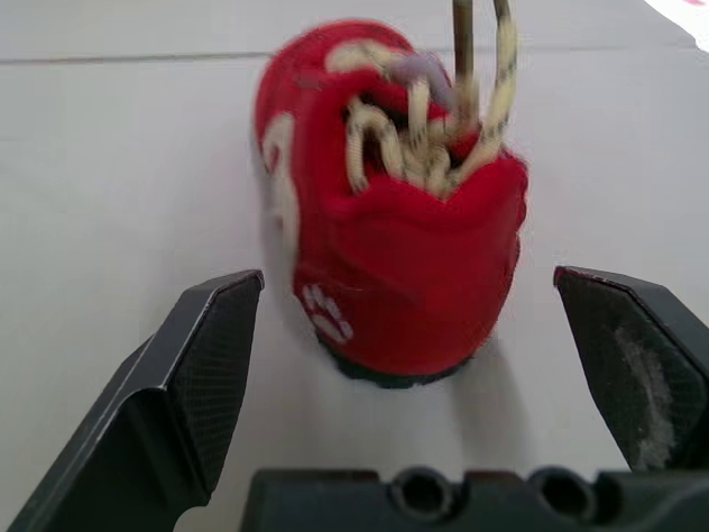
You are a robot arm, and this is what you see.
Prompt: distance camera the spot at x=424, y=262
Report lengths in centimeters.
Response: 8.7cm

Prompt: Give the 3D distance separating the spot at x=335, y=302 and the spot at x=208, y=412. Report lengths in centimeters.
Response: 3.7cm

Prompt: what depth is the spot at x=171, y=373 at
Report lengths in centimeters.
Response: 6.1cm

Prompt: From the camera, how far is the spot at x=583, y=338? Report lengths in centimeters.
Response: 8.9cm

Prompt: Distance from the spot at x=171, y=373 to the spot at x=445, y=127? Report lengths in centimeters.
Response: 7.2cm

